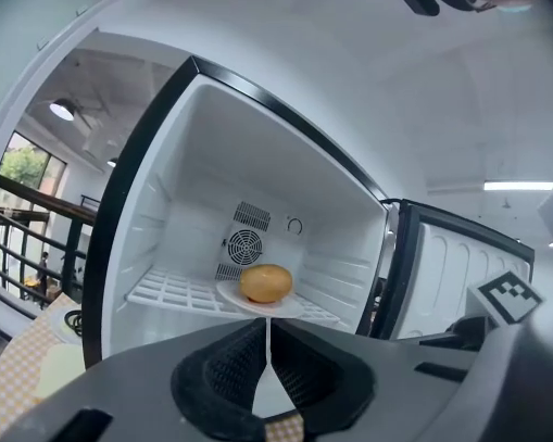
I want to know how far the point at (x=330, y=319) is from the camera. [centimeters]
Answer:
27.9 cm.
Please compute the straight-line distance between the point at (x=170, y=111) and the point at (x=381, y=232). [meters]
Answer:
0.376 m.
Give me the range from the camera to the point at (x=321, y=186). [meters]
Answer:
0.296 m.
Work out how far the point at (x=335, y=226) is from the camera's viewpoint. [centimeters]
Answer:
39.6 cm.
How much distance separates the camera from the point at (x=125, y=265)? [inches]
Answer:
4.5 in.
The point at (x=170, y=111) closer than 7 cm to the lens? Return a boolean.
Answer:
False
